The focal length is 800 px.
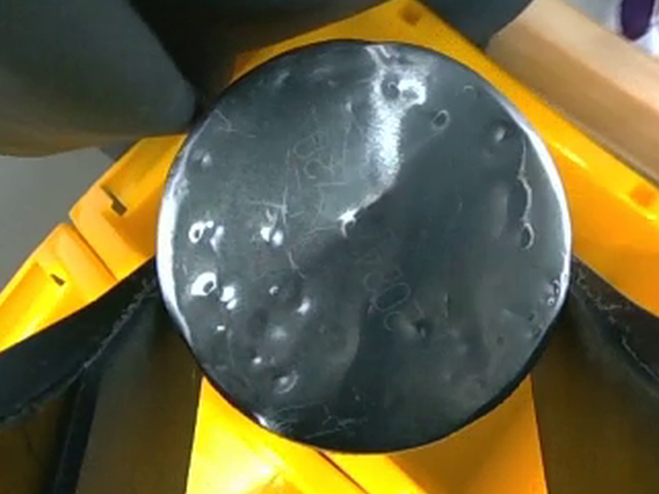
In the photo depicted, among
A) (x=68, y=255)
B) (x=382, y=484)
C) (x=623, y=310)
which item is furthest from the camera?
(x=68, y=255)

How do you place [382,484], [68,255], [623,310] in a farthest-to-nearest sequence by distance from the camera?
[68,255]
[382,484]
[623,310]

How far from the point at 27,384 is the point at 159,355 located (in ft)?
0.088

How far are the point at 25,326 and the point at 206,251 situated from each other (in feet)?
0.572

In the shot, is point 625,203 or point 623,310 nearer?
point 623,310

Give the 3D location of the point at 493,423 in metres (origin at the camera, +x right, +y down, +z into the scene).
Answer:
(0.060, 0.064, 0.299)

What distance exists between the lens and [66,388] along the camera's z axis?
8.5cm

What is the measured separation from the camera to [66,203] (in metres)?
0.313

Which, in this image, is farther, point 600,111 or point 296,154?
point 600,111

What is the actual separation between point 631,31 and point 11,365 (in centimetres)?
24.8

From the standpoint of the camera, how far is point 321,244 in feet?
0.359

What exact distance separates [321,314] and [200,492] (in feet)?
0.682

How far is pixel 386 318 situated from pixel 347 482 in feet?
0.418

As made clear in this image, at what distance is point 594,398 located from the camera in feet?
0.318

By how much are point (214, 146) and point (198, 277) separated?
0.018 metres

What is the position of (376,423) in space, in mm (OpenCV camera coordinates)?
(6, 23, 109)

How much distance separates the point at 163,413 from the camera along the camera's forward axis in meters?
0.115

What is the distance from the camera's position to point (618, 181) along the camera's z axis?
0.764ft

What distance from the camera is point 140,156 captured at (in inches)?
10.84

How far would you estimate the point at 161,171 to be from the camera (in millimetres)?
270

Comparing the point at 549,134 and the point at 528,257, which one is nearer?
the point at 528,257

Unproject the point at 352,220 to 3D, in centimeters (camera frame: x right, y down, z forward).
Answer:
(0.3, -0.4, 10.9)

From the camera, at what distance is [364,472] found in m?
0.224
